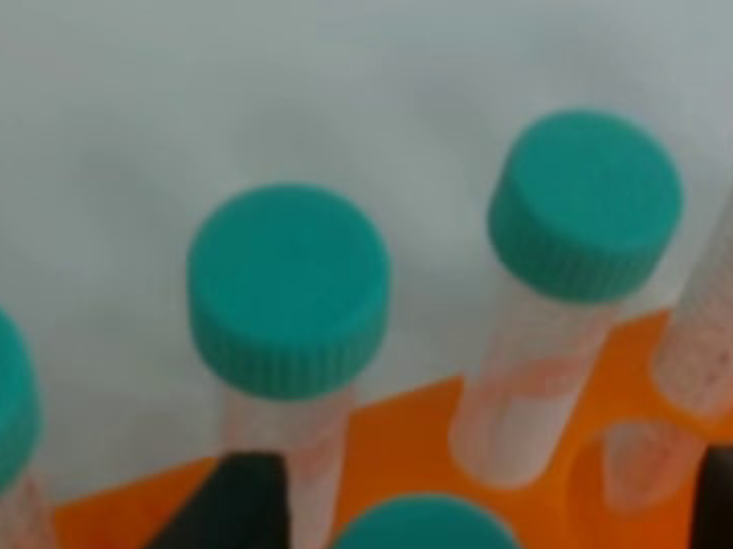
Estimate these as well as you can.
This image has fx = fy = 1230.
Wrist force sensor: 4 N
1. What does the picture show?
It shows a blurry close-up of clear plastic tubes with teal caps at an orange holder, on a pale surface, with dark gripper fingers at the bottom edge.
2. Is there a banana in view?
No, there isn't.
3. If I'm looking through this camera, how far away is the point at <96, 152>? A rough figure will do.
Around 280 millimeters.
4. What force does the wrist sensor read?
4 N
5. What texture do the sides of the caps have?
The sides of the caps have fine vertical ridges.
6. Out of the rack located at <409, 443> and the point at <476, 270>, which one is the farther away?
The point at <476, 270>.
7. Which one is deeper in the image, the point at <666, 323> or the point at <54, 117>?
The point at <54, 117>.
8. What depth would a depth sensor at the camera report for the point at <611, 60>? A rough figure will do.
Around 314 millimeters.
